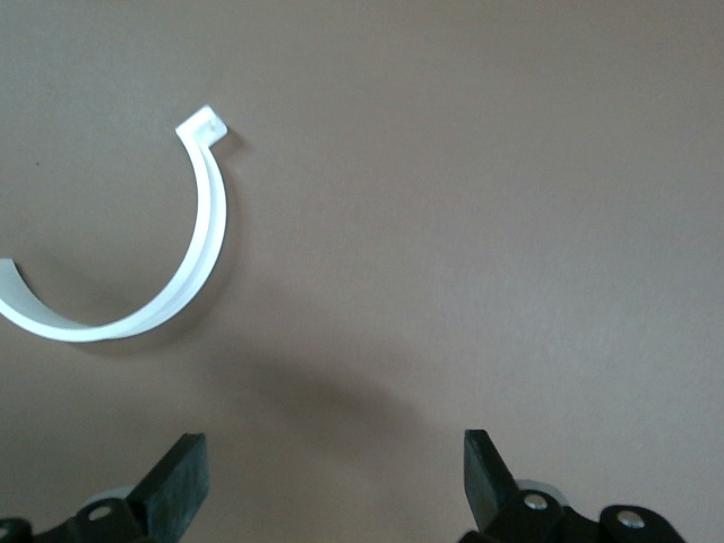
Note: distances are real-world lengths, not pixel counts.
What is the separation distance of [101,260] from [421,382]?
0.218m

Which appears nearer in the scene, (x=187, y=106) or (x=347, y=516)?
(x=347, y=516)

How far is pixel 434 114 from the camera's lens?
0.273m

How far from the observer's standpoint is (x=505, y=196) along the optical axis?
264mm

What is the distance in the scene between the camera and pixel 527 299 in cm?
25.8

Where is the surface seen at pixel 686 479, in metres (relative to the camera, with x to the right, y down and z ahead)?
(0.178, 0.112, 0.241)

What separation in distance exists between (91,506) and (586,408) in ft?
0.792

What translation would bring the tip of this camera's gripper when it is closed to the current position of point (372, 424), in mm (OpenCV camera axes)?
(15, 25, 94)

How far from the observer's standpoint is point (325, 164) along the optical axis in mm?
276

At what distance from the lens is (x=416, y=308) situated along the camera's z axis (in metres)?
0.263

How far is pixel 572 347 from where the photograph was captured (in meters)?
0.253

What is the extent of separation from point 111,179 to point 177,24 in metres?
0.114

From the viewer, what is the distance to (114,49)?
29.6cm

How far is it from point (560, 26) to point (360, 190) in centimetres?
16.2

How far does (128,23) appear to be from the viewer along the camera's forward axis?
297 mm

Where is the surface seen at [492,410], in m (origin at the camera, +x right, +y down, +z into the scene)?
(0.074, 0.077, 0.253)

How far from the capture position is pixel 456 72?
27.4 cm

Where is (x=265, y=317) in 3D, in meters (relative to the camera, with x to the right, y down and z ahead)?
(-0.062, 0.025, 0.270)

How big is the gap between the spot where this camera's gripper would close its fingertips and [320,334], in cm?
10.7

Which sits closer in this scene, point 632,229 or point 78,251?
point 632,229

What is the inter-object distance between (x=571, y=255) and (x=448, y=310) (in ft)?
0.261

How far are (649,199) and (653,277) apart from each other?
0.046 meters

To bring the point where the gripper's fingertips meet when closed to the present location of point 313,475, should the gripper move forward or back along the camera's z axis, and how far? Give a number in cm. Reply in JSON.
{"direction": "forward", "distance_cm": 9.4}

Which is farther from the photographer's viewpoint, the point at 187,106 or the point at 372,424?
the point at 187,106

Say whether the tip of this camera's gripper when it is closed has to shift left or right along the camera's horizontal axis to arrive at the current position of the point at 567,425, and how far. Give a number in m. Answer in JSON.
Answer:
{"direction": "right", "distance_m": 0.126}
